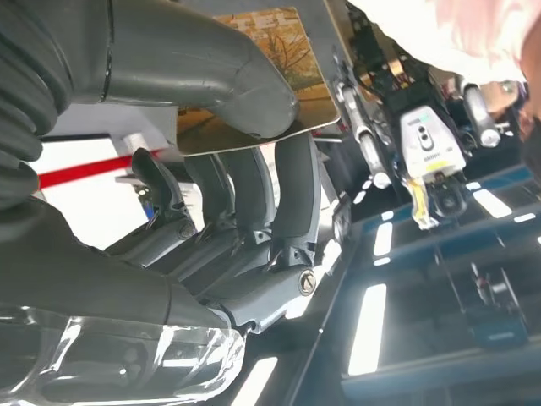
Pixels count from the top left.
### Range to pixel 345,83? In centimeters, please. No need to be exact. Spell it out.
Two hundred five centimetres.

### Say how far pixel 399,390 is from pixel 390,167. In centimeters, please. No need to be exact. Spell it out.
One hundred thirty-one centimetres.

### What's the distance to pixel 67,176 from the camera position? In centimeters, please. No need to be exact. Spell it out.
One hundred eleven centimetres.

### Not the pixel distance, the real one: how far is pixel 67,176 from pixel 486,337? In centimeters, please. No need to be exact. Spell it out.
Two hundred twenty-one centimetres.

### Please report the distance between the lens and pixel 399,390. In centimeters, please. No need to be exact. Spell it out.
Two hundred ten centimetres.

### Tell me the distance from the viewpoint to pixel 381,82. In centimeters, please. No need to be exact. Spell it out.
One hundred ninety-seven centimetres.

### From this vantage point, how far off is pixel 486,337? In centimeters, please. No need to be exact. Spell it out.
Two hundred centimetres.

